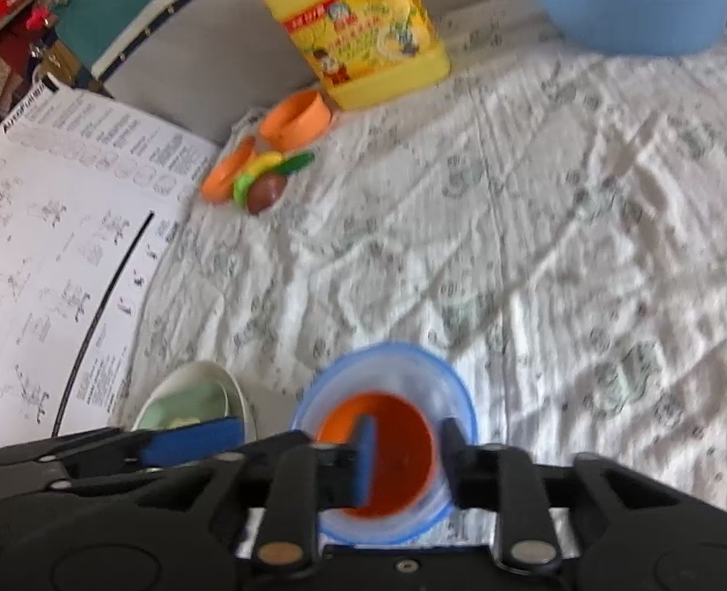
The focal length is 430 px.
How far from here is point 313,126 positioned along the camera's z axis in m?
0.49

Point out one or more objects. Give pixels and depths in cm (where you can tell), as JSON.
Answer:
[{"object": "orange bowl", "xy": [395, 433]}, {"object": "clear blue-rimmed bowl", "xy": [423, 369]}, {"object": "pale green dish", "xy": [180, 404], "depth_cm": 35.8}, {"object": "yellow detergent jug", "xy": [360, 21], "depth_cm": 39.1}, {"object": "cream bowl", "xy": [204, 375], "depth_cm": 34.6}, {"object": "printed sheet", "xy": [42, 230], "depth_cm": 54.2}]

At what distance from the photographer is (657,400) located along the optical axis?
17.3cm

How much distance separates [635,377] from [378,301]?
7.08 inches

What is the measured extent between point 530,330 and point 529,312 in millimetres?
11

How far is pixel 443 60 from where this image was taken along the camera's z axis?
43.0cm

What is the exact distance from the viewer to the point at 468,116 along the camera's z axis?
0.37 m

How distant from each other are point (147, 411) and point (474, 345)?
1.039 ft

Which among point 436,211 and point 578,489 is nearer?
point 578,489

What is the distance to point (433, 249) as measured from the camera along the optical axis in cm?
30.7

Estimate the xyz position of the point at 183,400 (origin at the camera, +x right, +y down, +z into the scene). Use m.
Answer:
(-0.163, 0.091, 0.355)

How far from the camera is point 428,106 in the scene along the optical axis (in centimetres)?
41.6

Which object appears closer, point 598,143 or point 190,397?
point 598,143

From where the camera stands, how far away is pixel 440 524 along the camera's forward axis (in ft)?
0.66

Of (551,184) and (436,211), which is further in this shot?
(436,211)

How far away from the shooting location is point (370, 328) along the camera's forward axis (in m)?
0.30

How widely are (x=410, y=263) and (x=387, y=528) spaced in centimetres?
19.0

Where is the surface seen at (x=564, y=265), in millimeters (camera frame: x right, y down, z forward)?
(123, -20, 244)
